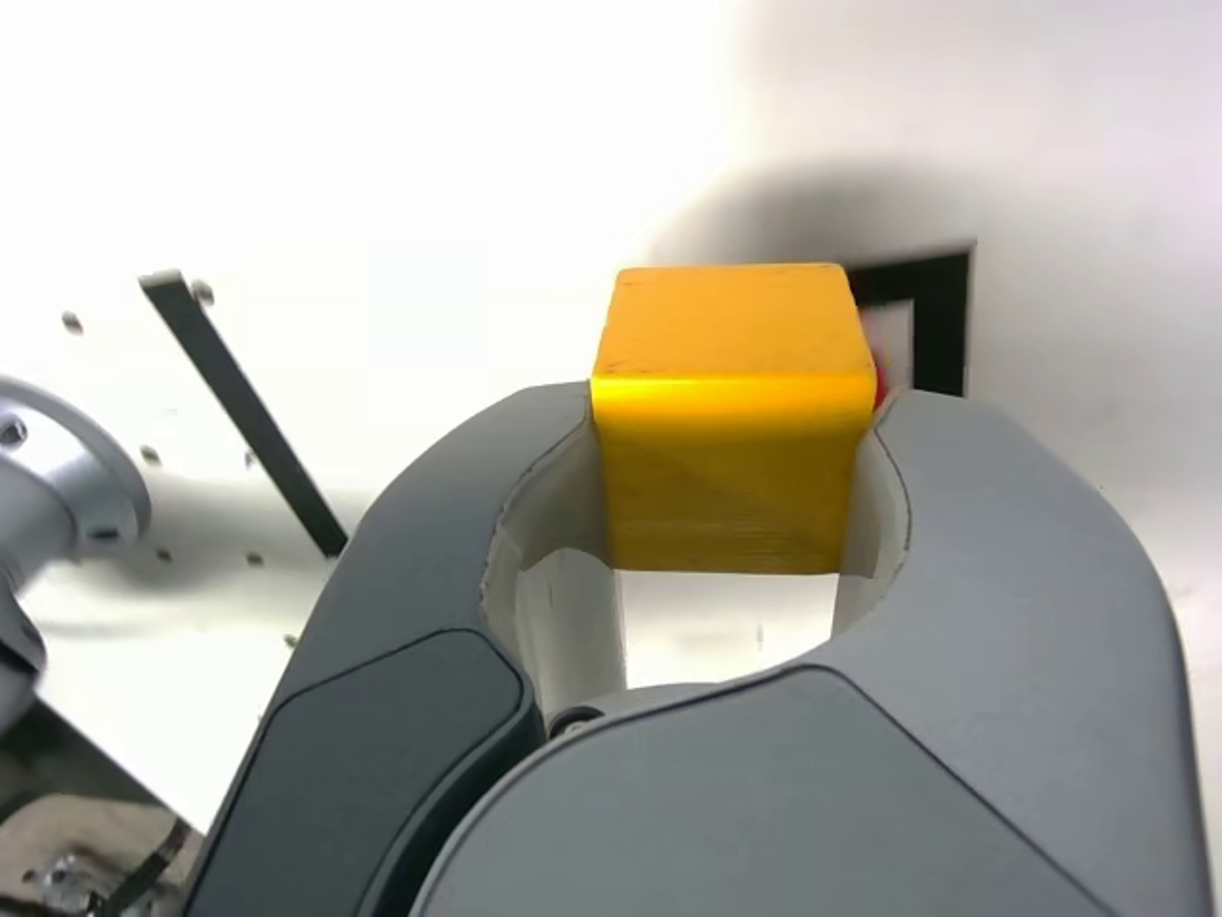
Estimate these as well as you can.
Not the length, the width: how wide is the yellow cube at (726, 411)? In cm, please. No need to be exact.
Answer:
About 4 cm.
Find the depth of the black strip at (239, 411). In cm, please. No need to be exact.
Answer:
About 31 cm.
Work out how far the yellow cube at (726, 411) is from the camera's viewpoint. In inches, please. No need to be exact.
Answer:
About 4 in.
